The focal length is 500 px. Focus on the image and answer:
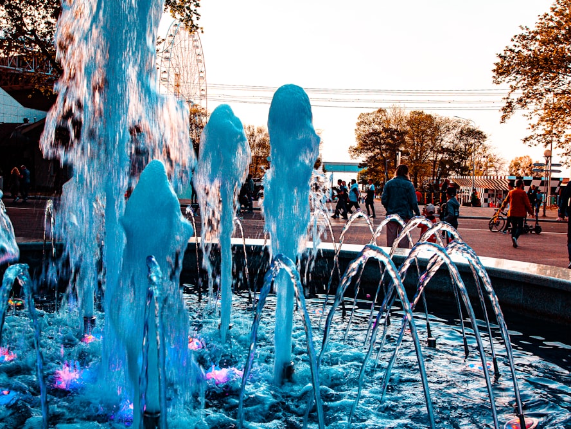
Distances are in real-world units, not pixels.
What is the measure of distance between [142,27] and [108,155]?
46.2 inches

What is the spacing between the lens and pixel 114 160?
446 centimetres

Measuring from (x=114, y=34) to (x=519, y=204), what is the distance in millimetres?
12860

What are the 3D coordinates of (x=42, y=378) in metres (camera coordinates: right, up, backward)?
(-1.46, -0.98, -3.00)

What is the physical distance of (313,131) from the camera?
13.5 feet

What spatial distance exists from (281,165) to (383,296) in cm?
371

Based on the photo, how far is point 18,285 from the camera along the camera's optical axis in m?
7.22

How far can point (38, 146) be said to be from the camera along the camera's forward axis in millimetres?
35133

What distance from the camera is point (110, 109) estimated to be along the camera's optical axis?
13.8 feet

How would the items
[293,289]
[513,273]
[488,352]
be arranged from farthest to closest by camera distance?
[513,273], [488,352], [293,289]

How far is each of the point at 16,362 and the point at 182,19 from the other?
17.6 metres

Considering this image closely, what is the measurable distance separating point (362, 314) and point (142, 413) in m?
3.92

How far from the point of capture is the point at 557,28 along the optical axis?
21184mm

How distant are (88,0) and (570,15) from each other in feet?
74.2

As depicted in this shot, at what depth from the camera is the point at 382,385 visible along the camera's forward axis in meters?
3.96

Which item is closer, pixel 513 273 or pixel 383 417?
pixel 383 417

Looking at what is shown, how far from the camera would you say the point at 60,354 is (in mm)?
4543

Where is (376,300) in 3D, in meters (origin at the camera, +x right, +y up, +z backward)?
(1.31, -1.23, -7.13)

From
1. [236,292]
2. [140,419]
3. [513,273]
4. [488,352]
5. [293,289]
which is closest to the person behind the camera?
[140,419]

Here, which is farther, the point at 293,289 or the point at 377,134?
the point at 377,134

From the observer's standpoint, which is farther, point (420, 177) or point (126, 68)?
point (420, 177)

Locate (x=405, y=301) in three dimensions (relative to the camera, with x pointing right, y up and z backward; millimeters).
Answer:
(791, -571, -3261)

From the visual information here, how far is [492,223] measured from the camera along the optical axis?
62.9ft
